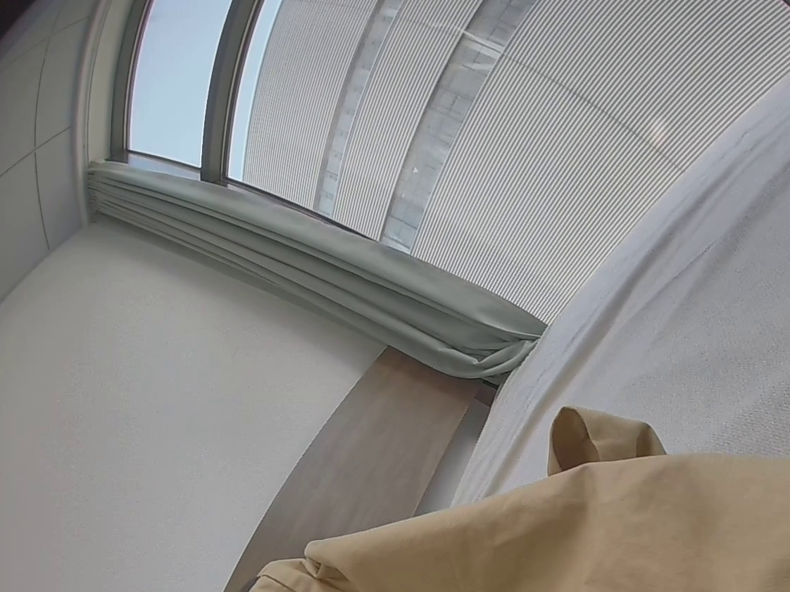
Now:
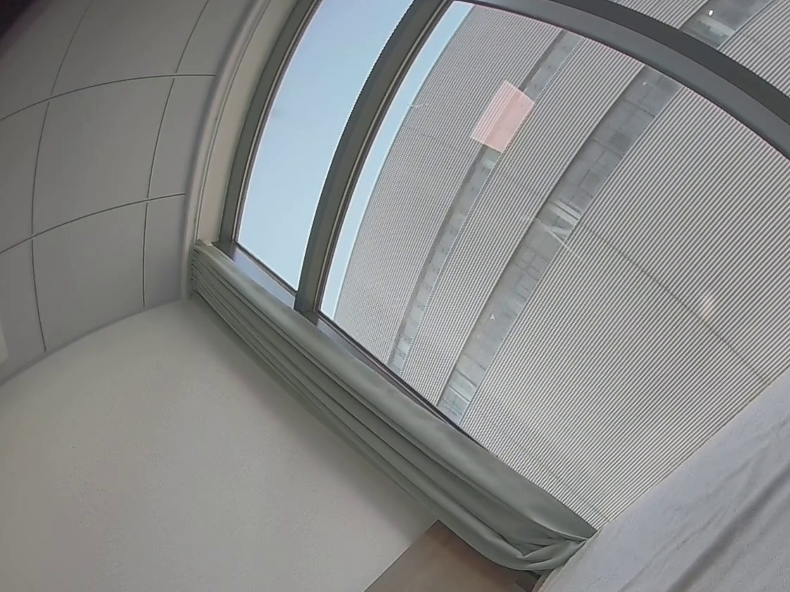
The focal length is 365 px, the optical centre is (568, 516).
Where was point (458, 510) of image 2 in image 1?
[406, 329]
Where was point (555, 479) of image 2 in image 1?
[502, 281]
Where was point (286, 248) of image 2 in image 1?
[182, 131]
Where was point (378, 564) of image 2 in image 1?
[334, 400]
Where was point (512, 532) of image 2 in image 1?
[464, 341]
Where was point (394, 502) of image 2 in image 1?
[339, 339]
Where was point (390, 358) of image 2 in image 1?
[316, 201]
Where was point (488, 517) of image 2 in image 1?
[438, 330]
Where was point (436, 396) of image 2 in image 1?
[365, 222]
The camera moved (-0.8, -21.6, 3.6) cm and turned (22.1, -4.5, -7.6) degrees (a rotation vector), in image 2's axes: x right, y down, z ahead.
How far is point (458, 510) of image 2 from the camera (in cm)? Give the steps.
In image 1: (406, 329)
Lens distortion: too large to triangulate
Depth ≈ 130.5 cm
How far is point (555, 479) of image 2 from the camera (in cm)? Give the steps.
In image 1: (502, 281)
Lens distortion: too large to triangulate
Depth ≈ 136.1 cm
